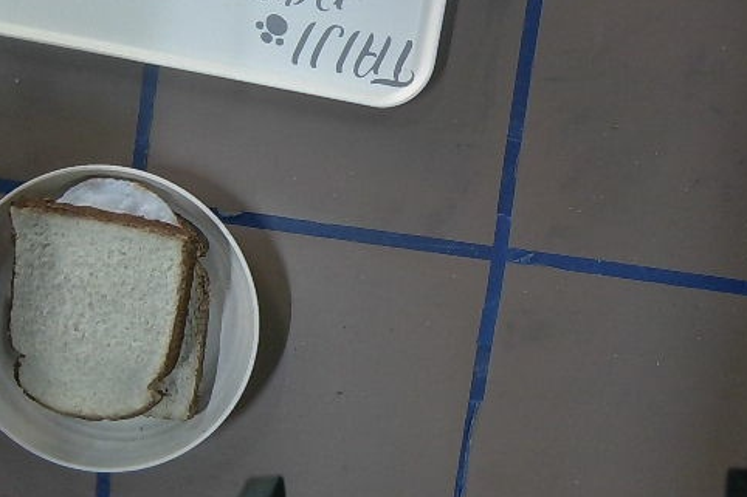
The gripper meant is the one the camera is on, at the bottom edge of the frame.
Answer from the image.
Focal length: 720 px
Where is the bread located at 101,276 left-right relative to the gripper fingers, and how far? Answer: left by 22.6 cm
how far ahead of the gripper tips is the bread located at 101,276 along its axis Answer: approximately 28.2 cm
